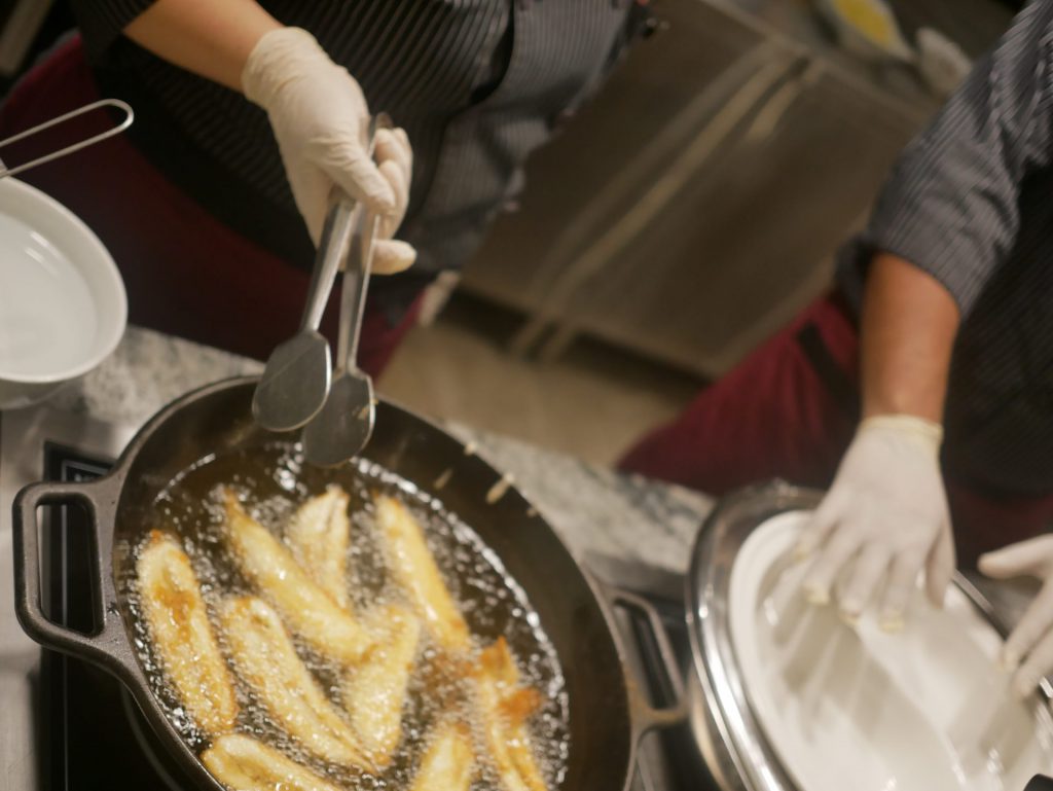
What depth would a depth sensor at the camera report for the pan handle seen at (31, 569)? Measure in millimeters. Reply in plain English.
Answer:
Looks like 797 millimeters.
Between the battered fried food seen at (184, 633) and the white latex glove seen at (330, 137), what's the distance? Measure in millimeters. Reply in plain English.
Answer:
Around 345 millimeters.
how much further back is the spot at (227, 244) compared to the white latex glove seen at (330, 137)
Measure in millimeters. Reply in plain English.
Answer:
by 213 millimeters
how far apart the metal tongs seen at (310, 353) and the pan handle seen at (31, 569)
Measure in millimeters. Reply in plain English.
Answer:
223 millimeters
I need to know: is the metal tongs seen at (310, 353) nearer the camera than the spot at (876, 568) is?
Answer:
yes
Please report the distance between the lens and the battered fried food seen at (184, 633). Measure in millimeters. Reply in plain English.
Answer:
It's 876 millimeters away.
